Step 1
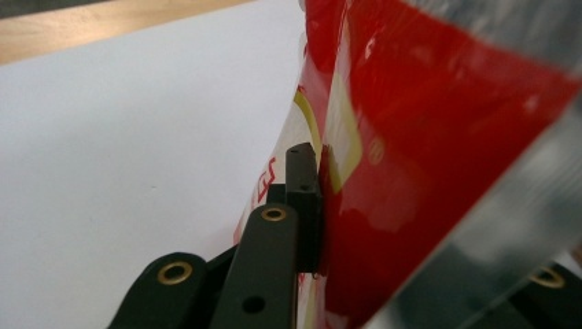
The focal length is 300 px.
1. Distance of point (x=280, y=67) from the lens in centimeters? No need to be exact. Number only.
34
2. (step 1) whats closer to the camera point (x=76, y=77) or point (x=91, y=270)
point (x=91, y=270)
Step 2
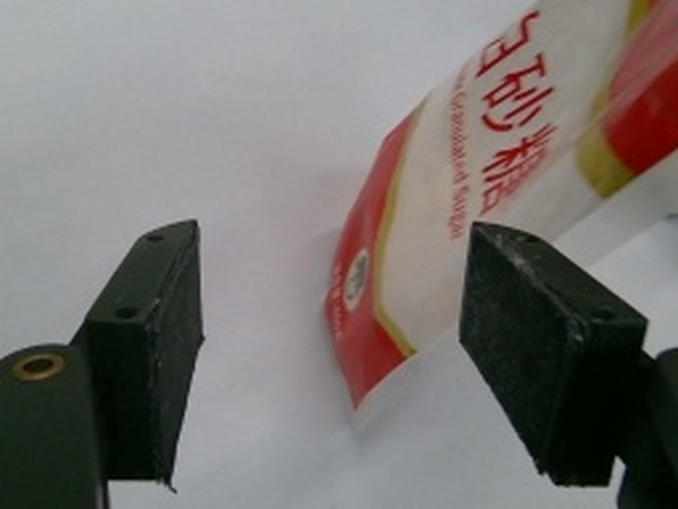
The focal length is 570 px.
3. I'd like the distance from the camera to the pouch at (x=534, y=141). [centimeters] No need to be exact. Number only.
15
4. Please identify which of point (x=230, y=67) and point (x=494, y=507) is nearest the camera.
point (x=494, y=507)
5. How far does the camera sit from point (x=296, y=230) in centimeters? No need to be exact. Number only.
24
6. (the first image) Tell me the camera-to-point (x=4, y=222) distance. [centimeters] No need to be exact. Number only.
19
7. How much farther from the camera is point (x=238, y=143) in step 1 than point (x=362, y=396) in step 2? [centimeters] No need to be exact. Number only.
9
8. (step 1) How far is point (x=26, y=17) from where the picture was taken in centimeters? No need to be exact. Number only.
30
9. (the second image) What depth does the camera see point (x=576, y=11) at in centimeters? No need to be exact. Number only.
16
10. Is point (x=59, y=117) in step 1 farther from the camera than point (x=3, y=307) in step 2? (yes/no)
yes
